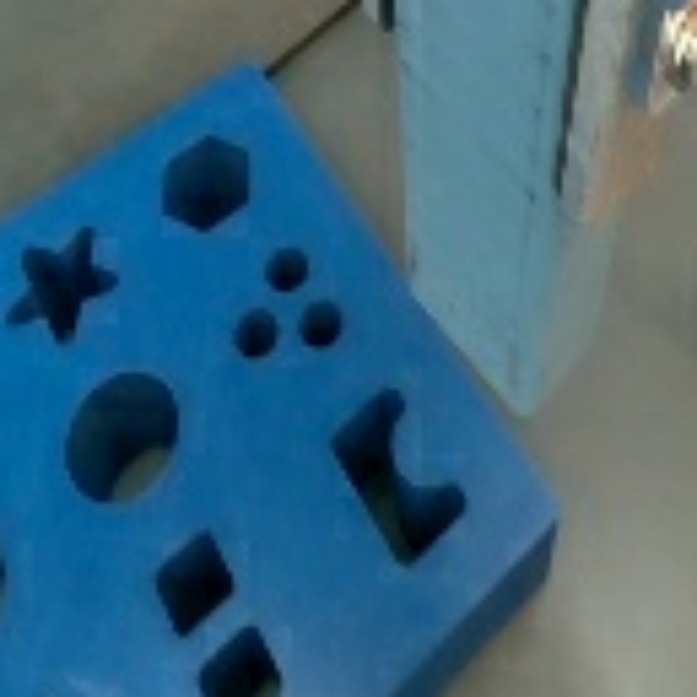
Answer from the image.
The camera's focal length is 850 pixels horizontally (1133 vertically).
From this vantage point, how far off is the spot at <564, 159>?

It's roughly 13.4 centimeters from the lens.

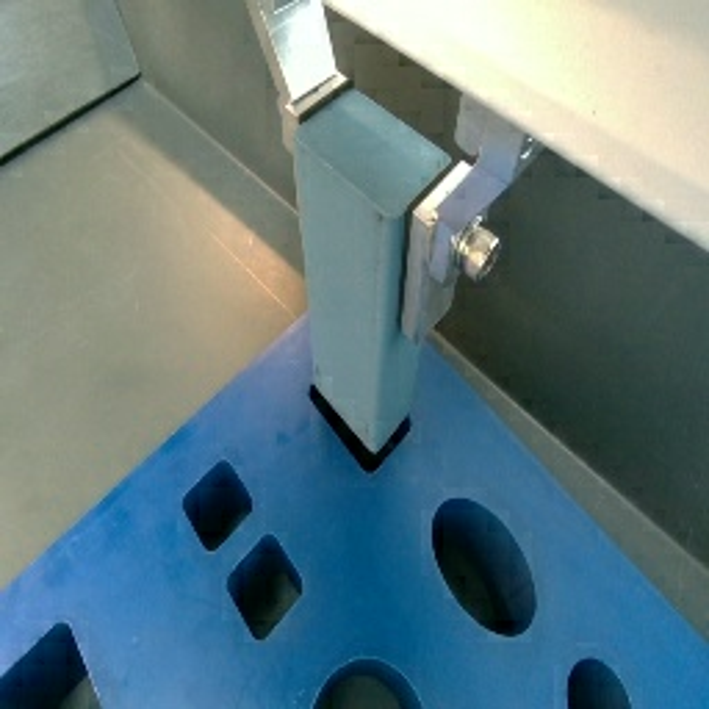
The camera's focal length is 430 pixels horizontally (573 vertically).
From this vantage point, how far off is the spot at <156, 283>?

It's roughly 29.3 centimeters from the lens.

